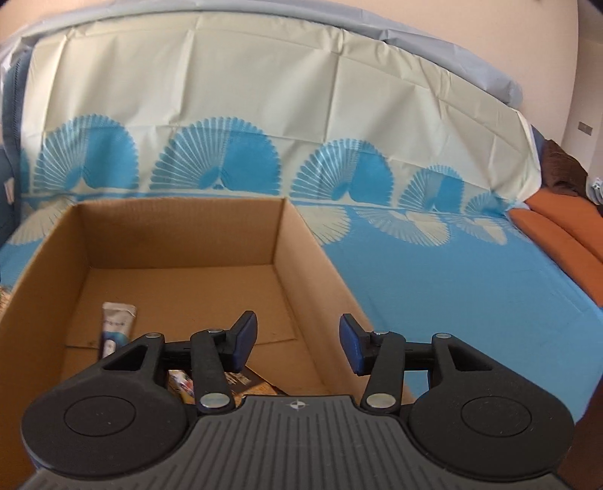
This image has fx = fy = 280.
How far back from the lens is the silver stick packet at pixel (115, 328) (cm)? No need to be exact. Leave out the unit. 23
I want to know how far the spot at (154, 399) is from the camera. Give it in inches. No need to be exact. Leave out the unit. 2
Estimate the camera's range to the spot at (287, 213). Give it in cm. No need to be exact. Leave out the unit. 34
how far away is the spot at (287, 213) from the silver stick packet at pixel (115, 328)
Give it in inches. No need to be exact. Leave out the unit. 9
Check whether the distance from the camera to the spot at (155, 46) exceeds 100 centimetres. No.
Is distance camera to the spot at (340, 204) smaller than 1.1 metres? Yes.
